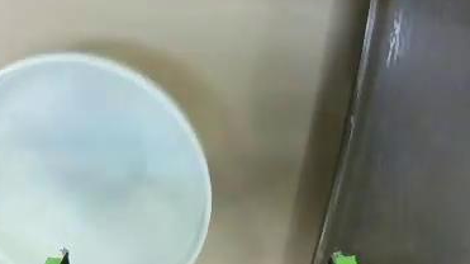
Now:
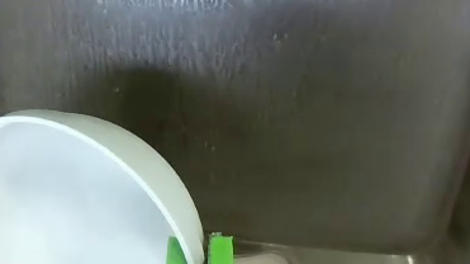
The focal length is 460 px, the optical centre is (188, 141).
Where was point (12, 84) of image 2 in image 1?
[386, 144]
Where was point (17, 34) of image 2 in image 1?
[405, 94]
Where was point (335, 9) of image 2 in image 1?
out of view
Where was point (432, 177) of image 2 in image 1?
out of view
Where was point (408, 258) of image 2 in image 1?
out of view
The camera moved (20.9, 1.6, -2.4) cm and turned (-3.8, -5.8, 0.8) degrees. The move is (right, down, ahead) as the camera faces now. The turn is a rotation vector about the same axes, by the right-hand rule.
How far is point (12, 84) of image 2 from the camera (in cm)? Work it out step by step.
In image 1: (386, 144)
Lens distortion: too large to triangulate
Depth by eye: about 22.5 cm
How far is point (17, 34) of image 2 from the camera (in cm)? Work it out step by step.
In image 1: (405, 94)
Lens distortion: too large to triangulate
Depth by eye: about 21.4 cm
